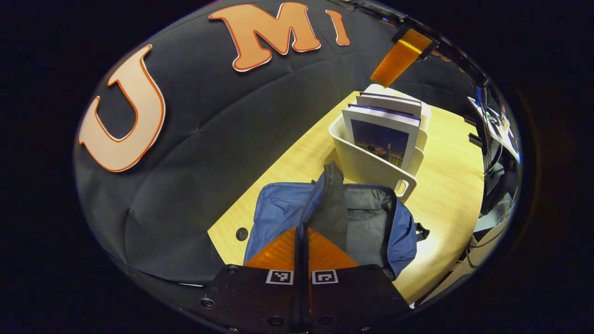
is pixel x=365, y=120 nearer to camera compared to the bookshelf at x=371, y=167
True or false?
True
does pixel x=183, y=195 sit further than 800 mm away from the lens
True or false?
False
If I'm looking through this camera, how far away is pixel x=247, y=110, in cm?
38
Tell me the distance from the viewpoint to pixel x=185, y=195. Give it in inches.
14
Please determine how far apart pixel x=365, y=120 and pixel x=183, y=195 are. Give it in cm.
53
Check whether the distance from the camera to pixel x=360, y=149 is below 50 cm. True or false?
True
